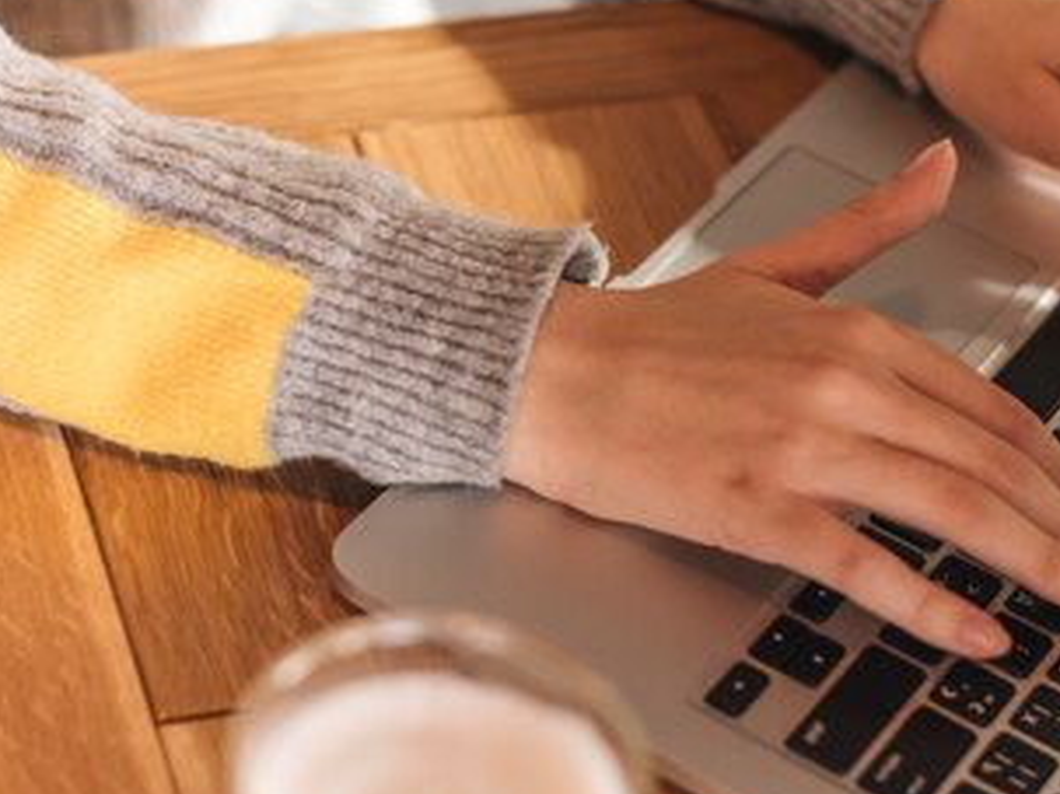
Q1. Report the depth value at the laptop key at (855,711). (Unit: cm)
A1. Roughly 111.2 cm.

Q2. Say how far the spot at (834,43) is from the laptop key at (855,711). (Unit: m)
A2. Roughly 0.355 m.

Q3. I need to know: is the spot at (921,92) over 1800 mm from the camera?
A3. No.

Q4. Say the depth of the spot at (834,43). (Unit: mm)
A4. Roughly 1399 mm.

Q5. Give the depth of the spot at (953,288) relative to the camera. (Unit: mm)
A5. Roughly 1285 mm.

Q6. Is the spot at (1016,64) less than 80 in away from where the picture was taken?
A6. Yes.

